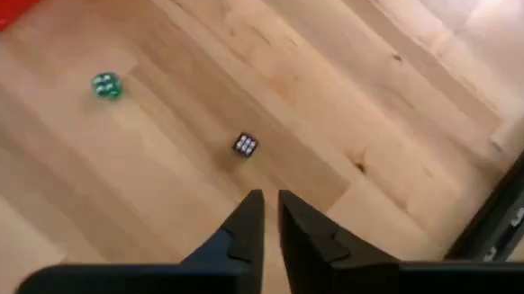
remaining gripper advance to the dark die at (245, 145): 3.4 inches
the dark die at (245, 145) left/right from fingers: left by 0.4 inches
